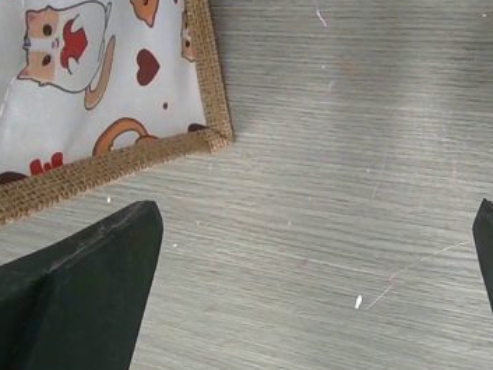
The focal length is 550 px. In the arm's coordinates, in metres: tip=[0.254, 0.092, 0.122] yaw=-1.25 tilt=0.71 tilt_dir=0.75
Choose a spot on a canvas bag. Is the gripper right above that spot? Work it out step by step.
Canvas bag: pixel (77, 78)
Where the gripper would land: (402, 131)
Error right in the picture ≈ -0.097 m
Error up in the picture ≈ 0.031 m
Picture right, in the arm's axes = (cos(yaw), sin(yaw)) = (cos(-1.25), sin(-1.25)) = (0.315, -0.949)
Picture up, in the arm's axes = (-sin(yaw), cos(yaw)) = (0.949, 0.315)
Move = error right · picture right + error up · picture up = -0.097 · (0.315, -0.949) + 0.031 · (0.949, 0.315) = (-0.001, 0.102) m
New position = tip + move = (0.254, 0.092) + (-0.001, 0.102) = (0.253, 0.194) m
Distance to move = √((-0.001)² + 0.102²) = 0.102 m
Lined up (within 0.02 m)? 0.102 ≥ 0.02, so no
